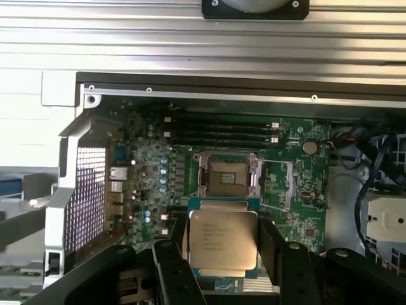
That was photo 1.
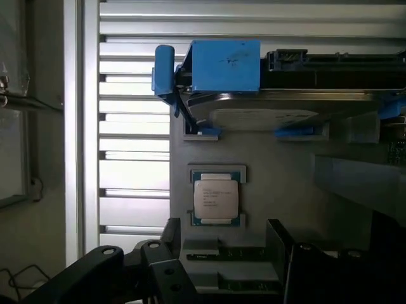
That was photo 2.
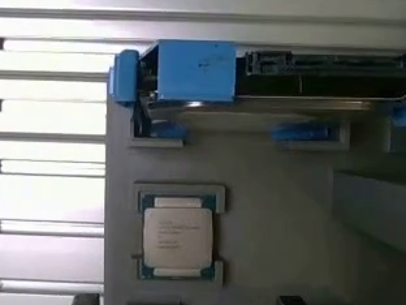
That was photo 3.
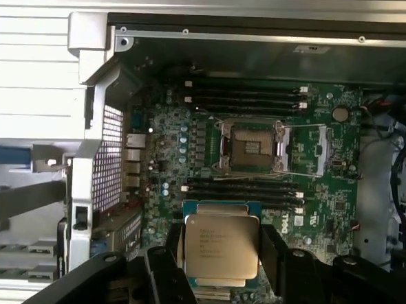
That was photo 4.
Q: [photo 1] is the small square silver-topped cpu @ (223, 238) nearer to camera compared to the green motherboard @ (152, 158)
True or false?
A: true
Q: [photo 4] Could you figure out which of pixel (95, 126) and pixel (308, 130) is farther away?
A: pixel (308, 130)
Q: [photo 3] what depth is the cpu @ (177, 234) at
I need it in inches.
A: approximately 12.3 inches
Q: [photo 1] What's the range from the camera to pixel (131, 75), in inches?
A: approximately 8.3 inches
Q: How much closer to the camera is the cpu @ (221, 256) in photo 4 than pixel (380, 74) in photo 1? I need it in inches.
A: 9.3 inches
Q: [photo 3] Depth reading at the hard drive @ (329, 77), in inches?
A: approximately 7.2 inches
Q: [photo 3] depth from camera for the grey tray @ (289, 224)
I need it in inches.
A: approximately 13.1 inches
